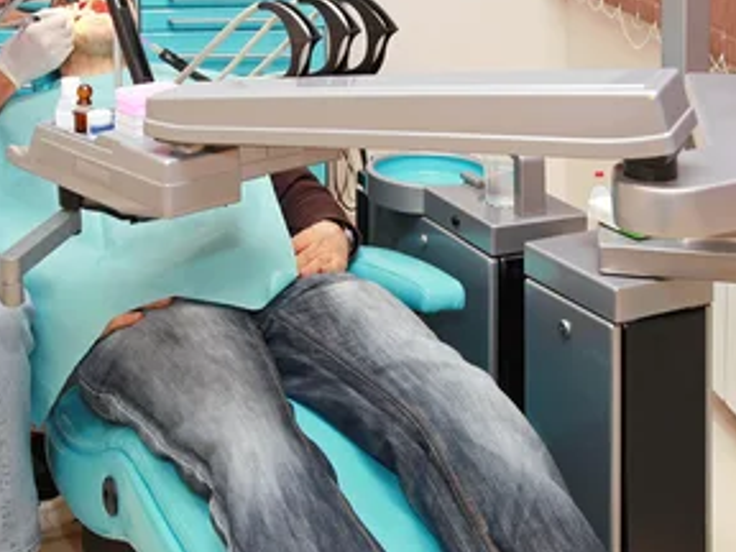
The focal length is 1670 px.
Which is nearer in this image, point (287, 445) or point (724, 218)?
point (724, 218)

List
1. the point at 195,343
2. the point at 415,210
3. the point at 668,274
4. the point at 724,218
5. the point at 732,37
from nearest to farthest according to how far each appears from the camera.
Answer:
the point at 724,218
the point at 668,274
the point at 195,343
the point at 415,210
the point at 732,37

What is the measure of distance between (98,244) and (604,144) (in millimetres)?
1054

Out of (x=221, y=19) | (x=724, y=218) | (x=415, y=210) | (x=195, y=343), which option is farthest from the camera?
(x=221, y=19)

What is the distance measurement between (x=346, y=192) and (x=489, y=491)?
9.13 ft

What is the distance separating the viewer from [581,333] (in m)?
2.21

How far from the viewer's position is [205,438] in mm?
2039

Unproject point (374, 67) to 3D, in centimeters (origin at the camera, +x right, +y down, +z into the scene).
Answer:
(1, -26, 206)

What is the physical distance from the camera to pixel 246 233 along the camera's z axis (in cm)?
240

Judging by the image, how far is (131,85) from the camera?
2.12 metres

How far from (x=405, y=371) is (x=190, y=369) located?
29 centimetres

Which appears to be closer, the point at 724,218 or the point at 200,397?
the point at 724,218

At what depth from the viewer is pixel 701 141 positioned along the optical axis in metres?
1.58

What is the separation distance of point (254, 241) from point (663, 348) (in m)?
0.60

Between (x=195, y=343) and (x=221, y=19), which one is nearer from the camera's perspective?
(x=195, y=343)

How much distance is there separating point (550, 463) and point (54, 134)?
742 millimetres

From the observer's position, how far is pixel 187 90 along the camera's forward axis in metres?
1.77

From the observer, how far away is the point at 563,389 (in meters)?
2.27

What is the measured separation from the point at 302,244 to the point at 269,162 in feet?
2.21

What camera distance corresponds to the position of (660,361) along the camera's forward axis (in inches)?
85.8

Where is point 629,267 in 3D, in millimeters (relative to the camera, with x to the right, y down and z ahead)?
(289, -10, 1871)

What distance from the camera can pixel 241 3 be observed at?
4273 mm

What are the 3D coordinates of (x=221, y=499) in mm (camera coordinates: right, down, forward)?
(-175, 267, 1981)
